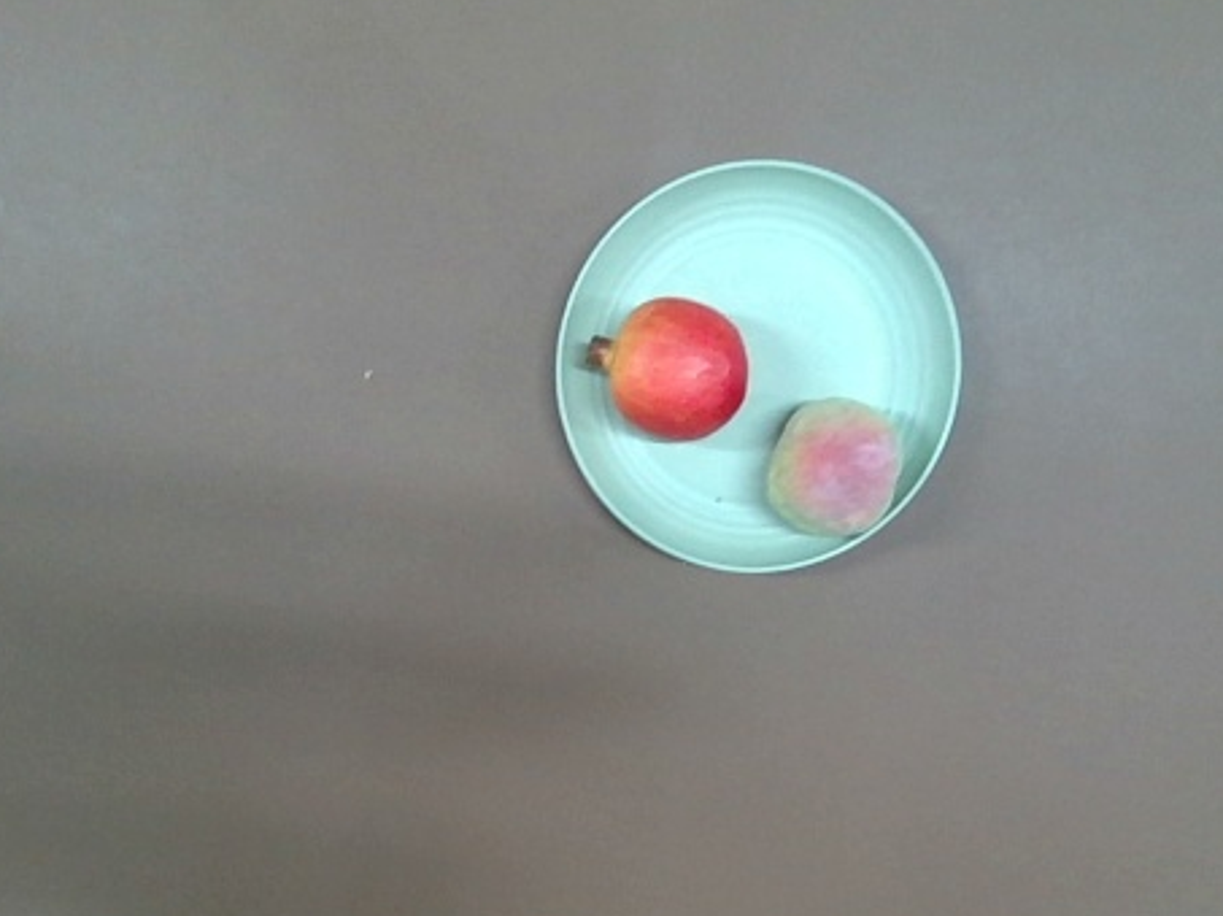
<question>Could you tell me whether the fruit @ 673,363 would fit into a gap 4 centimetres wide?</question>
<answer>No</answer>
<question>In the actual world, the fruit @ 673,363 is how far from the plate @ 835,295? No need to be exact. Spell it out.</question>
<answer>Twelve centimetres</answer>
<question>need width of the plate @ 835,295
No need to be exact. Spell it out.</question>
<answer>Twenty-three centimetres</answer>
